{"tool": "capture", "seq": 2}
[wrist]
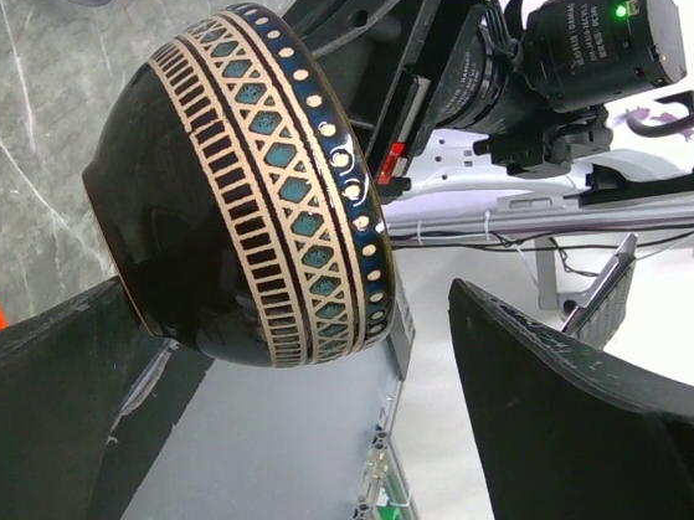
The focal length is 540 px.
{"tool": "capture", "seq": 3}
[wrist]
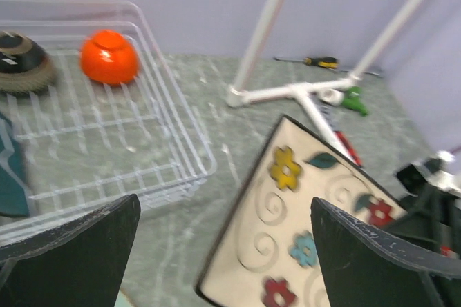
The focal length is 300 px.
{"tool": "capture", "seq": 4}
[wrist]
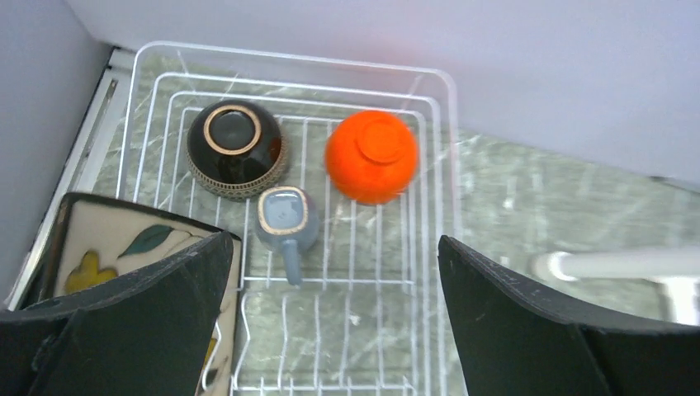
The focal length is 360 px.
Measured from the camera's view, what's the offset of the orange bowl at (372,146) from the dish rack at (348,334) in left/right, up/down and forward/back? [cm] right 2.5; up 20.9; back 3.6
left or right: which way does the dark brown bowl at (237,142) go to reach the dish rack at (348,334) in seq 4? right
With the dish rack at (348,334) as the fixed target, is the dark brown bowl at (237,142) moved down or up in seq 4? down
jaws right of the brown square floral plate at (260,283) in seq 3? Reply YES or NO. NO
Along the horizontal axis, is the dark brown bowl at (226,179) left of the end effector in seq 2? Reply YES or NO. YES
